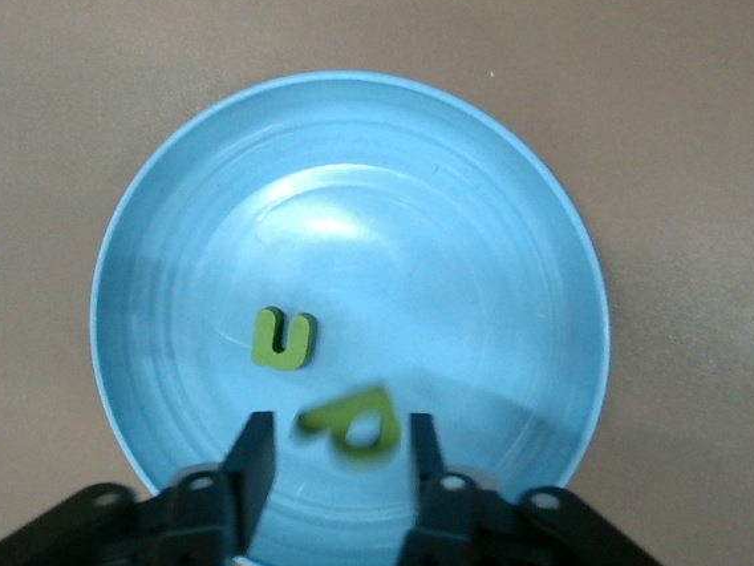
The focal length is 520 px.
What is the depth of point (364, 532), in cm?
21.5
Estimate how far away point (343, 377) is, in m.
0.217
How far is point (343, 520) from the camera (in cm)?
21.8
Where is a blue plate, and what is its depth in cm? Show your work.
Location: (363, 202)
Endpoints: (117, 434), (569, 200)
Size in pixels = √((569 − 117)² + (434 − 200)²) = 509 px
Real size ≈ 19.6 cm
Depth = focal length × real size ÷ size in pixels = 520 × 19.6 ÷ 509 = 20.0 cm
